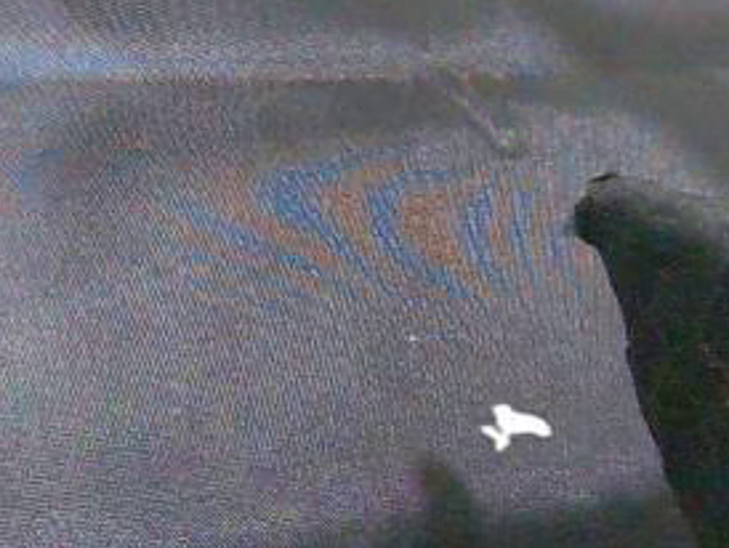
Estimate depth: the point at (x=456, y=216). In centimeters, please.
20.9 cm

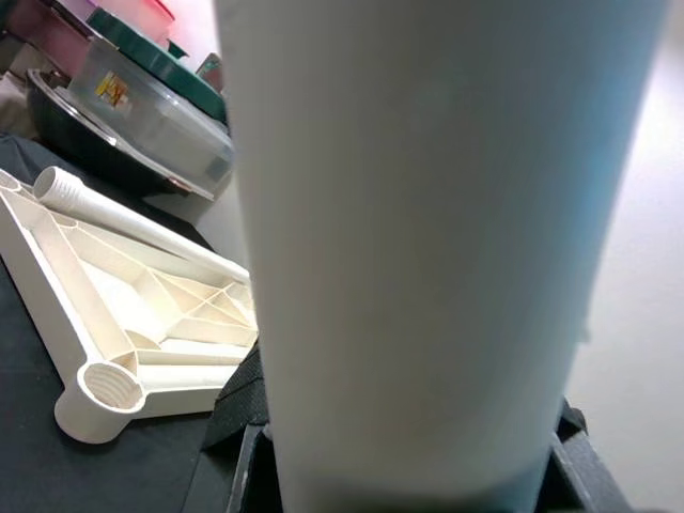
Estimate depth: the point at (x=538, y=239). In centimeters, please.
5.1 cm

